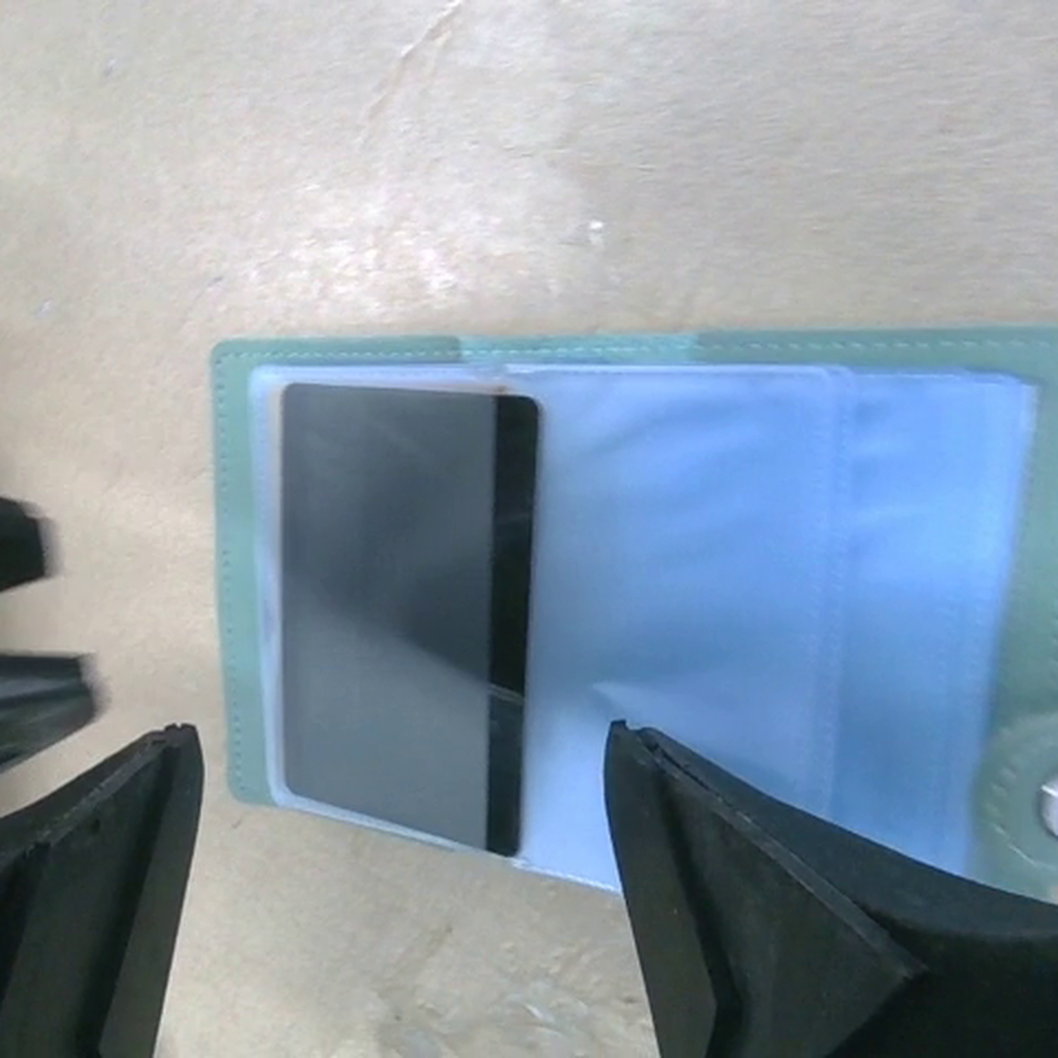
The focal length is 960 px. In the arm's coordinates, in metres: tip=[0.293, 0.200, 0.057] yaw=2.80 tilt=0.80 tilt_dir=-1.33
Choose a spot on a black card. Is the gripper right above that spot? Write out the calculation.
Black card: at (408, 461)
Going straight down, the gripper lands at: (498, 717)
Gap right in the picture: about -0.016 m
Gap up in the picture: about 0.047 m
Picture right, in the arm's axes = (cos(yaw), sin(yaw)) = (cos(2.80), sin(2.80)) = (-0.942, 0.335)
Picture up, in the arm's axes = (-sin(yaw), cos(yaw)) = (-0.335, -0.942)
Move = gap right * picture right + gap up * picture up = -0.016 * (-0.942, 0.335) + 0.047 * (-0.335, -0.942) = (-0.001, -0.050) m
New position = tip + move = (0.293, 0.200) + (-0.001, -0.050) = (0.292, 0.150) m
Distance to move = sqrt((-0.001)^2 + (-0.050)^2) = 0.050 m
Lined up (within 0.02 m)? 0.050 >= 0.02, so no
